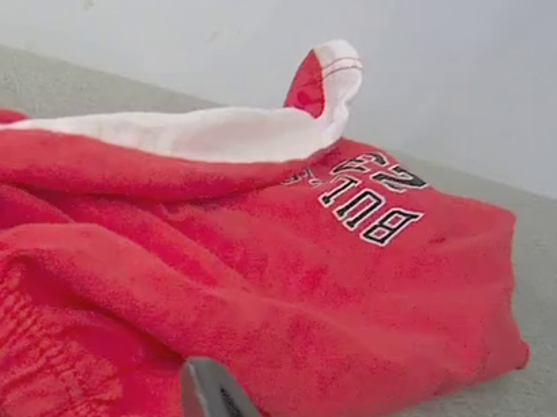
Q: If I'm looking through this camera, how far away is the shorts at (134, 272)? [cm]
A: ~15.8 centimetres
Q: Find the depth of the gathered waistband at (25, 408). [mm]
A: ~132 millimetres
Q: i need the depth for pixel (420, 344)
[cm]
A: ~23.2 centimetres
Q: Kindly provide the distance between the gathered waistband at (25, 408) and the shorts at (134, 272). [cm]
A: ~4.3 centimetres
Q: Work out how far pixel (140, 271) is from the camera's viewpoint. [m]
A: ~0.160 metres
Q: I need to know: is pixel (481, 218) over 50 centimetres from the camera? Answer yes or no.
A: no
